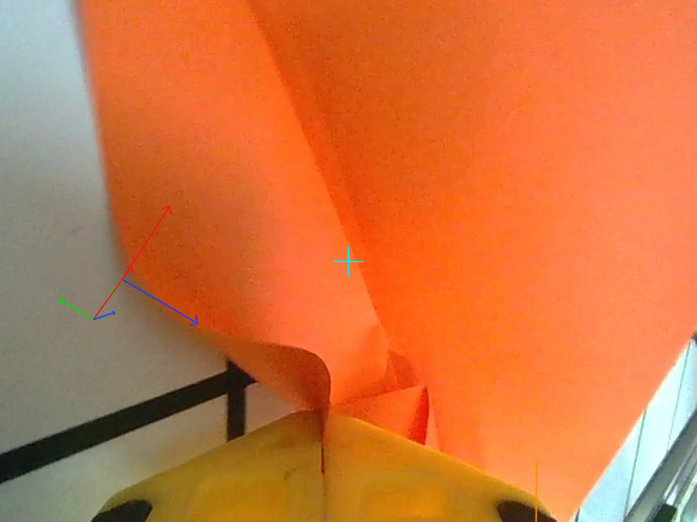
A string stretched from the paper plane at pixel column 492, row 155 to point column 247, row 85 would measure 42 millimeters.
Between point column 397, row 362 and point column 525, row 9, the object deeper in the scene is point column 397, row 362.
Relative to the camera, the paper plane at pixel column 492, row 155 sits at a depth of 93 millimeters.
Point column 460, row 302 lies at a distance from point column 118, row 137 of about 68 millimeters.
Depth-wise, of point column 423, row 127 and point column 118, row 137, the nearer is point column 118, row 137.
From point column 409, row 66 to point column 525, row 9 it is 19 millimeters.
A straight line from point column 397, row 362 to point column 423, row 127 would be 45 millimeters long.
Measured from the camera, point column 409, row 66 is 84 millimeters away.
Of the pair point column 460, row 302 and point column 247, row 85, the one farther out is point column 460, row 302.
